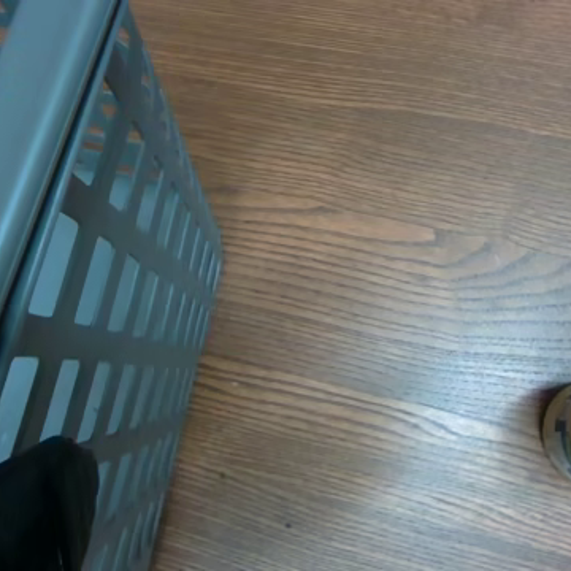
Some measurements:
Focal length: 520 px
Query: Retreating from the grey plastic basket at pixel column 22, row 252: gripper down or up in the image?
Result: Down.
Query: On which side of the grey plastic basket at pixel column 22, row 252 does the gripper appear in the picture, right or left?
Result: Right.
